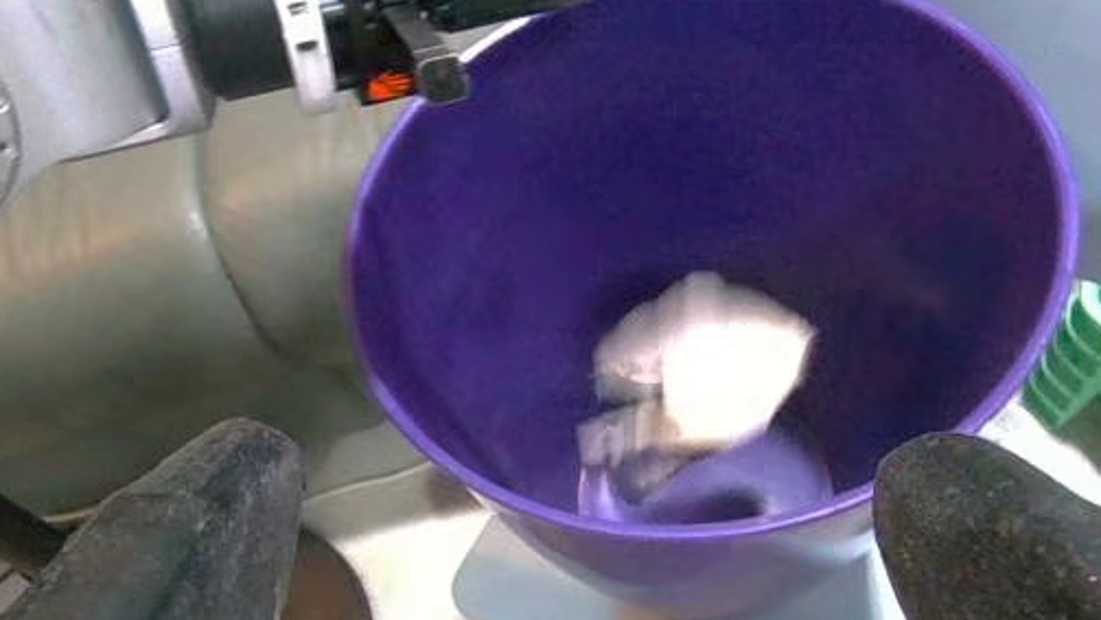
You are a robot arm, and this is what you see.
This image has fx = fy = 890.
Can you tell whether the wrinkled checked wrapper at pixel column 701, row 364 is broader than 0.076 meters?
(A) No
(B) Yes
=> (B) Yes
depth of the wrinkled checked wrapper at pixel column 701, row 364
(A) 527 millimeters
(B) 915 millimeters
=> (A) 527 millimeters
